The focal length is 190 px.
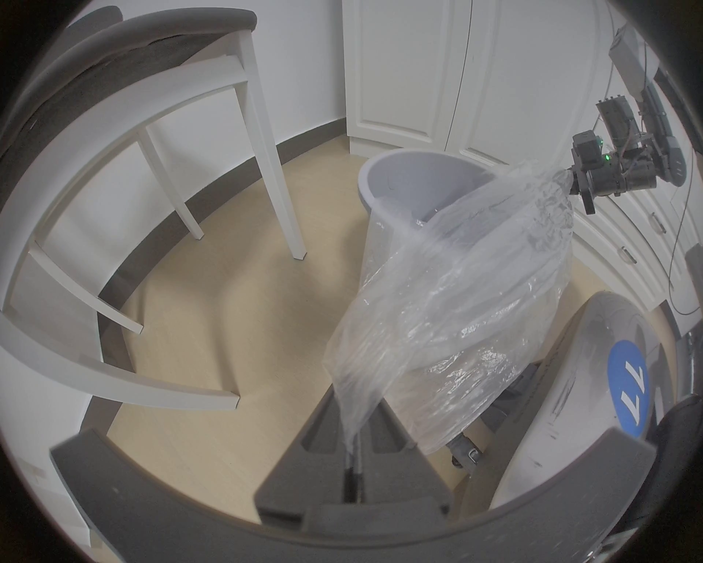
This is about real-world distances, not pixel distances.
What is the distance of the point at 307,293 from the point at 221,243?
32.4 cm

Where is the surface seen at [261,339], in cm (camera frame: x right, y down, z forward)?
(-17.0, 10.8, 33.3)

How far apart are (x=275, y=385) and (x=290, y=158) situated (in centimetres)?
86.4

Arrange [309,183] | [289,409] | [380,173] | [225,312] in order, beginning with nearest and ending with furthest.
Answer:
[380,173] → [289,409] → [225,312] → [309,183]

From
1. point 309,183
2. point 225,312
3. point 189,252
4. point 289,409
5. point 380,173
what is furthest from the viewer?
point 309,183

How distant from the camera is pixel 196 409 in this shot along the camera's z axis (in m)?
0.180

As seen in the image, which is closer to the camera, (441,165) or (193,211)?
(441,165)

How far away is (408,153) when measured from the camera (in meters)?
0.232

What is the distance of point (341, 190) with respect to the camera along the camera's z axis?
585 mm

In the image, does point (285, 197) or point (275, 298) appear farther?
point (275, 298)

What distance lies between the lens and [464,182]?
24.9 centimetres

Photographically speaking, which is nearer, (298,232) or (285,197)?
(285,197)

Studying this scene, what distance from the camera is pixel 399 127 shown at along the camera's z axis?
0.540m

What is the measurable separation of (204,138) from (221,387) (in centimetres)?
68.6

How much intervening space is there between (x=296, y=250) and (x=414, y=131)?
0.574 metres

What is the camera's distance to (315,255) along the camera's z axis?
0.438m

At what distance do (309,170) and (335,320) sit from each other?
61.9cm

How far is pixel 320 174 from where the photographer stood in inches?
25.73

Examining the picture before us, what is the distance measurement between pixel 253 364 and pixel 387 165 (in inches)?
15.39

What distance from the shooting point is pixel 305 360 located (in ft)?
1.030

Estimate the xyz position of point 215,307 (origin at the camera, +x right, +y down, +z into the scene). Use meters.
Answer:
(-0.301, 0.057, 0.368)

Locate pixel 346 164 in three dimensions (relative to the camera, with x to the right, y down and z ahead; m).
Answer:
(-0.015, -0.477, 0.693)

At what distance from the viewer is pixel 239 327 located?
346 mm
